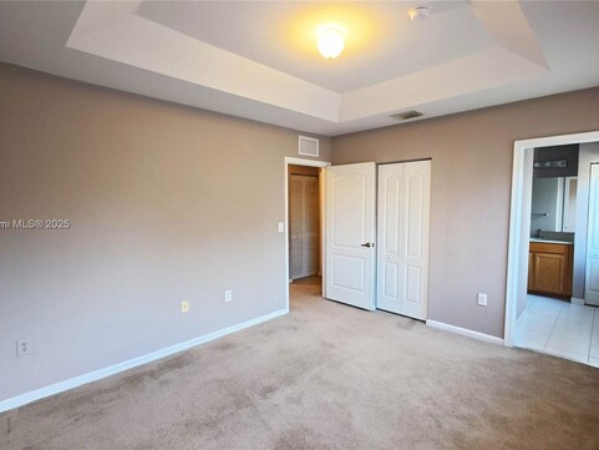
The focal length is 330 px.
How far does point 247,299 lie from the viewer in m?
3.87

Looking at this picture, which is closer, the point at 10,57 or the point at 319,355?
the point at 10,57

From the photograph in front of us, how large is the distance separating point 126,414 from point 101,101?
2.38 m

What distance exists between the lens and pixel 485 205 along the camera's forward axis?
333 cm

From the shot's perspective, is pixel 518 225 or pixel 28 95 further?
pixel 518 225

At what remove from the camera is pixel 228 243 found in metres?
3.65

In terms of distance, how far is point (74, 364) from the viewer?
8.76 ft

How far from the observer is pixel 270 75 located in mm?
3055

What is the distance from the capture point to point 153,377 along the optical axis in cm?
279

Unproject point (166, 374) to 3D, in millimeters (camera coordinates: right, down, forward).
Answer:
(-1128, 1272, 2828)

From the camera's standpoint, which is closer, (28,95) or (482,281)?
(28,95)

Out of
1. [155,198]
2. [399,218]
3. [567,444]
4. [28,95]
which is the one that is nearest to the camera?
[567,444]

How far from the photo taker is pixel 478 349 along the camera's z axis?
10.4ft

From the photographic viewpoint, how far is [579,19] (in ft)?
5.62

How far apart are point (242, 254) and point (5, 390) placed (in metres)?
2.16

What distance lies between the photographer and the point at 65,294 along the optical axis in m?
2.60

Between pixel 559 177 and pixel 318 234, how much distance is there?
13.2 ft

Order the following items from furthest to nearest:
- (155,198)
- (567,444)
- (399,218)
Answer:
(399,218) → (155,198) → (567,444)

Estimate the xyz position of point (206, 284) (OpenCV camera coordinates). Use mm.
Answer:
(-976, 631, 3486)

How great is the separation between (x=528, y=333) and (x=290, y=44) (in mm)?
3756

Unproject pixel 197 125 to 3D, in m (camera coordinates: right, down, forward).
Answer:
(-1.01, -0.99, 3.30)

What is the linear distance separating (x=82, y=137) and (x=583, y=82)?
399 centimetres

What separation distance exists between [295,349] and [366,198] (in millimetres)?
2116
